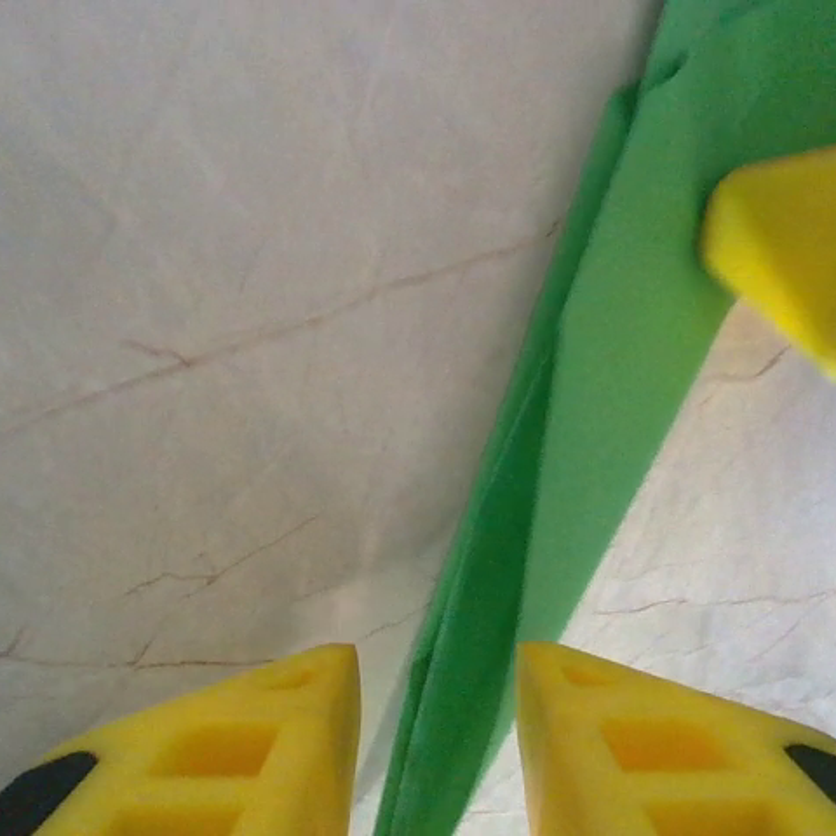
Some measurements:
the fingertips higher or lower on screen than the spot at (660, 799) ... higher
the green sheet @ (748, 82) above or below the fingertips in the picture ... above
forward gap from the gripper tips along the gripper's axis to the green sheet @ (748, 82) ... 66 mm
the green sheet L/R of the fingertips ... right
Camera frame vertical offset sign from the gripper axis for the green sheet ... up
